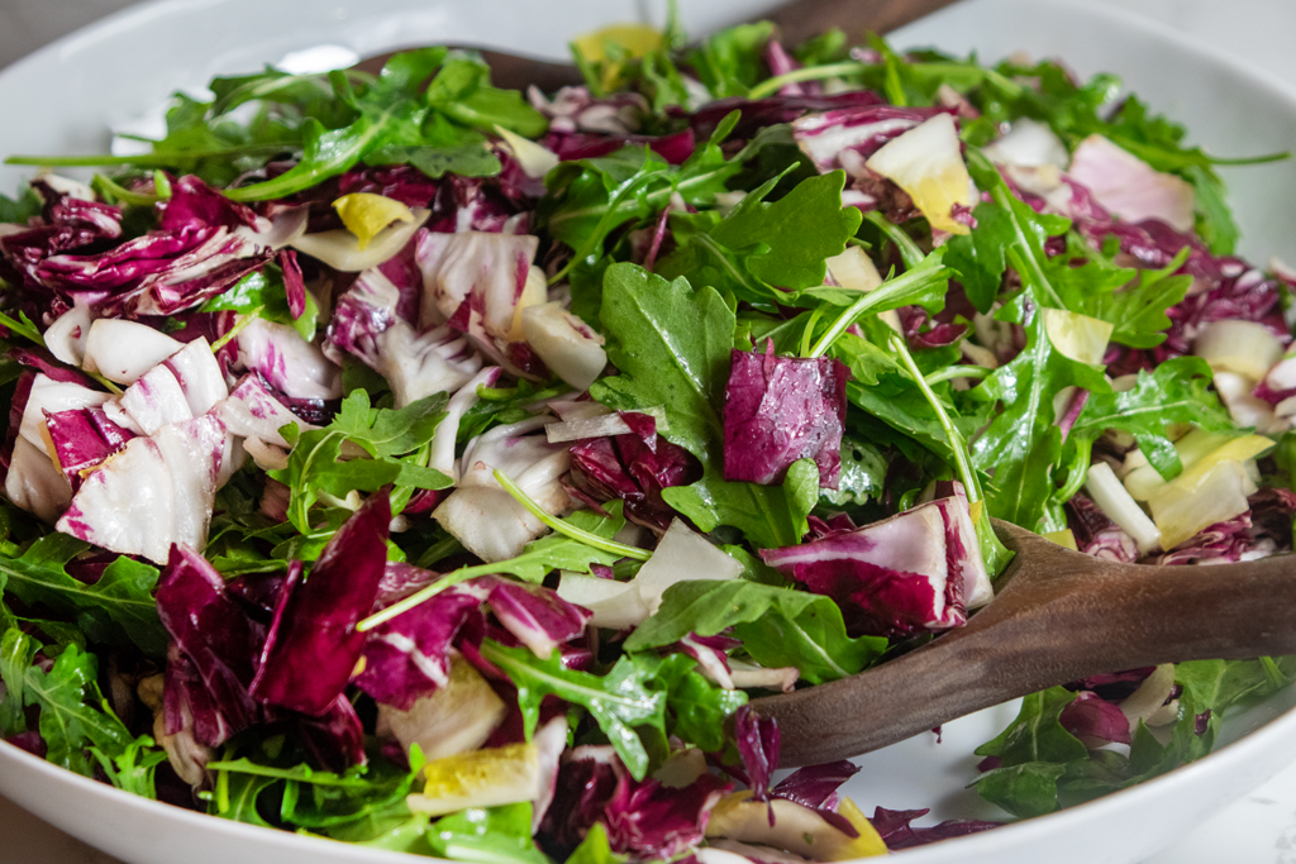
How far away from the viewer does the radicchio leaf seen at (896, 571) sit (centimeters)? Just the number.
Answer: 24.4
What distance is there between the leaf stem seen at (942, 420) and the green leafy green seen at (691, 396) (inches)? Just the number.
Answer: 2.1
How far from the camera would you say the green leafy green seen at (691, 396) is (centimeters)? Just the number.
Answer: 25.7
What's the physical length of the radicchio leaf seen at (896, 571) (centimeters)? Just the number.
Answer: 4.1
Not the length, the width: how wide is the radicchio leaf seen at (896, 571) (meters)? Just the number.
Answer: 0.022
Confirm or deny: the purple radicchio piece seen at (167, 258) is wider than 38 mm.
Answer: No
